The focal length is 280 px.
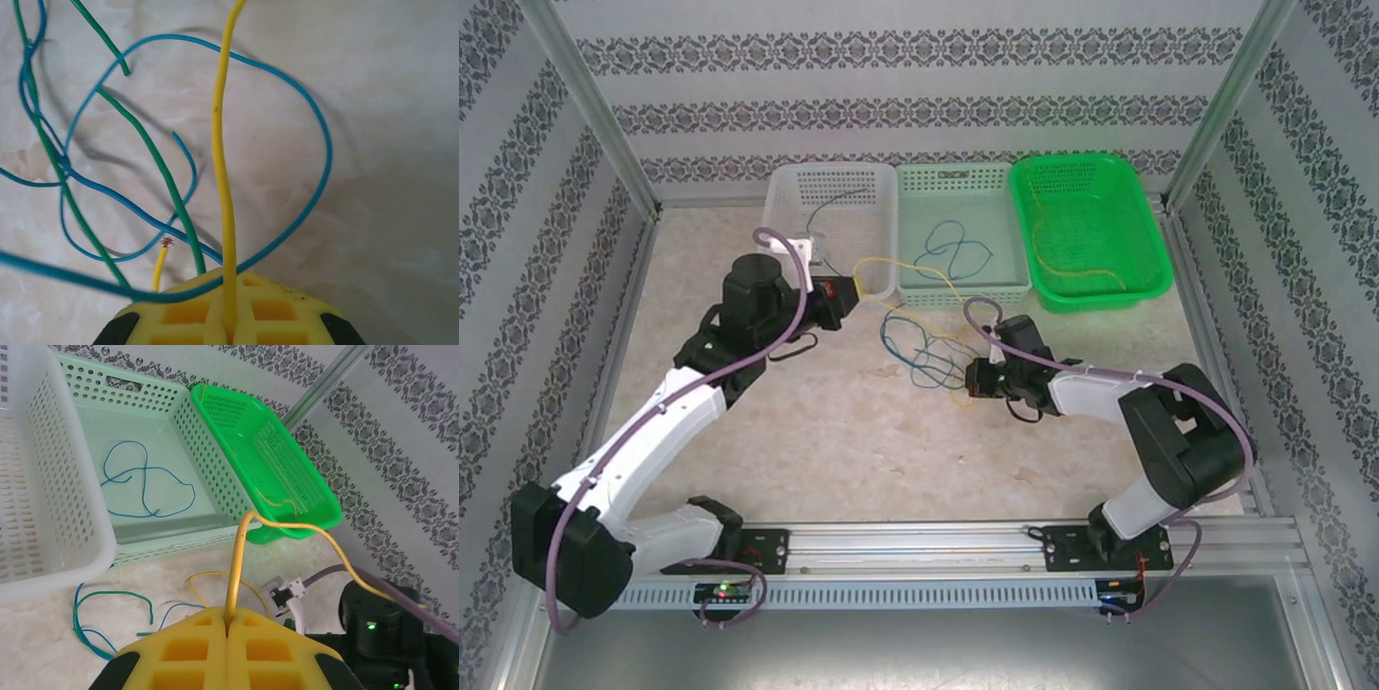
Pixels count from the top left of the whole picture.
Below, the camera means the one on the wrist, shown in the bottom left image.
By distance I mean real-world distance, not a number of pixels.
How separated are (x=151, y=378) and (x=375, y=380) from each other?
0.53 metres

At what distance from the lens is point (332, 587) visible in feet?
2.01

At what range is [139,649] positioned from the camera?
6.5 cm

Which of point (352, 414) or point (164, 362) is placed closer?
point (164, 362)

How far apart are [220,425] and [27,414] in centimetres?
40.7

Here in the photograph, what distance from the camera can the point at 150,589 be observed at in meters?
0.38

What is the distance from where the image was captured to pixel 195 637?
0.236 feet

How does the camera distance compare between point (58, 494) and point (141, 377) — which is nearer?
point (58, 494)

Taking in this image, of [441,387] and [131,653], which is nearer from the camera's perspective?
[131,653]

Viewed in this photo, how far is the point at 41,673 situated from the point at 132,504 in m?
0.24

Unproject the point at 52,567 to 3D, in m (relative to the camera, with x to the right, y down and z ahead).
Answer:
(-0.196, 0.055, 0.319)

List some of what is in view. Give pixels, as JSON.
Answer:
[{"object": "blue cable", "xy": [147, 489]}, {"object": "yellow cable", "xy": [236, 564]}]

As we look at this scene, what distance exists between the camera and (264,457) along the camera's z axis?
0.73 meters

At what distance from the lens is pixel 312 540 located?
67.1 cm

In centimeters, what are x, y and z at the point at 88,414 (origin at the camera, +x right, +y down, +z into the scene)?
(-23.6, -18.1, 48.4)

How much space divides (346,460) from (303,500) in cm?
19.1

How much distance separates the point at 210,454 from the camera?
528 millimetres

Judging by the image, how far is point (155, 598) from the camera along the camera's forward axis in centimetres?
37.7
